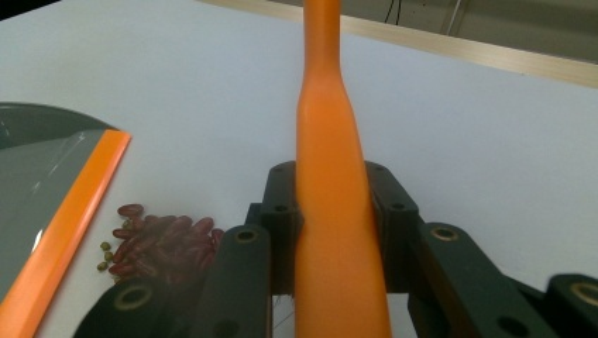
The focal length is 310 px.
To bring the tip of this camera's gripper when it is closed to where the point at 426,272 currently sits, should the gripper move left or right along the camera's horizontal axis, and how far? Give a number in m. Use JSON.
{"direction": "right", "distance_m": 0.018}

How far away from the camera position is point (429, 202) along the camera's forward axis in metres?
0.186

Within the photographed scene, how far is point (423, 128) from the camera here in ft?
0.764

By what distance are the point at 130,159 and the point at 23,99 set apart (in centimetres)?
14.6

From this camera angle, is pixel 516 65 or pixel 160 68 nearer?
pixel 160 68

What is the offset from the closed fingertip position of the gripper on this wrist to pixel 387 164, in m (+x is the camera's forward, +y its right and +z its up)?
(0.096, 0.052, 0.012)

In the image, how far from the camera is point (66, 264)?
0.162m

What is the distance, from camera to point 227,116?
0.248 m

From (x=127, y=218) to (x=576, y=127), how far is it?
324 mm

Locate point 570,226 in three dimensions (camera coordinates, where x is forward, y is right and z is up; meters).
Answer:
(0.173, 0.155, -0.032)

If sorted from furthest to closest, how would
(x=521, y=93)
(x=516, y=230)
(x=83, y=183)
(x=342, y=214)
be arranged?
(x=521, y=93)
(x=83, y=183)
(x=516, y=230)
(x=342, y=214)

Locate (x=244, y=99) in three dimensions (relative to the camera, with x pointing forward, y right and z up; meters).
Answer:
(0.264, -0.046, 0.061)

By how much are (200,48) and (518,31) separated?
131.2cm

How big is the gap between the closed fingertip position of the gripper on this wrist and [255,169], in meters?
0.102

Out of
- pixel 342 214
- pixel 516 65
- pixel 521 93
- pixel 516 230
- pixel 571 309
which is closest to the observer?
pixel 571 309

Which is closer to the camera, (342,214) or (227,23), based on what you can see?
(342,214)

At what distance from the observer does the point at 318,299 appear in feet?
0.227

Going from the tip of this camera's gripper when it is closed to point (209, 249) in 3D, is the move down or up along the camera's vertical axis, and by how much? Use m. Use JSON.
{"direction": "down", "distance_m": 0.035}

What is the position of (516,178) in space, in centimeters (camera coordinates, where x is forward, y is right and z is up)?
(19.8, 14.3, -0.6)

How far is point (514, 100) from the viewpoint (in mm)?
257

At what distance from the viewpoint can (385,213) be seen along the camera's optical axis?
78mm

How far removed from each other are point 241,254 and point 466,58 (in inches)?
14.79

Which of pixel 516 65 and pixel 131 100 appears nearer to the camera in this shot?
pixel 131 100

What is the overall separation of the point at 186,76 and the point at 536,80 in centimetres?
32.6

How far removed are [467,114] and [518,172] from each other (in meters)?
0.064

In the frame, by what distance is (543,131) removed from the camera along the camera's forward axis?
0.752ft

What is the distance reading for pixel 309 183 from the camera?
0.092m
